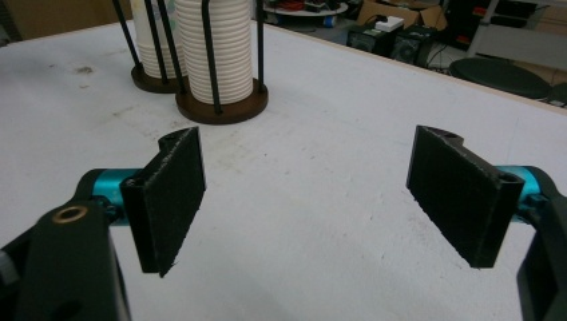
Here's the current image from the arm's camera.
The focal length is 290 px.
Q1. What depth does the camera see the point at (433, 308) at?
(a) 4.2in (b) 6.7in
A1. b

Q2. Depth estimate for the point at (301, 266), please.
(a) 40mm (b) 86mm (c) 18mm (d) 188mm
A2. d

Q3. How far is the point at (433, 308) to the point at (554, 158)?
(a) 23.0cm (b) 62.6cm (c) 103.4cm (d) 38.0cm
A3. a

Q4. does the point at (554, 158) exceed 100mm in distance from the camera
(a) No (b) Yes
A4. b

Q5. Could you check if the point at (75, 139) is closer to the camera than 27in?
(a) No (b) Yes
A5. b

